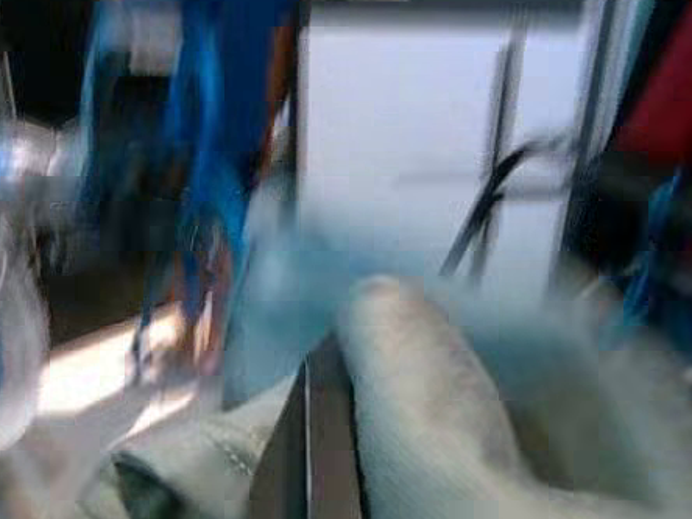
- Does the spot at (424, 454) fall at a range of less than 1in from the camera? Answer yes or no.
- No
- the spot at (443, 482) further than 2in from cam
Answer yes or no.
- Yes
- So how far away from us is the spot at (303, 491) in this picture? (in inches)
- About 2.7in
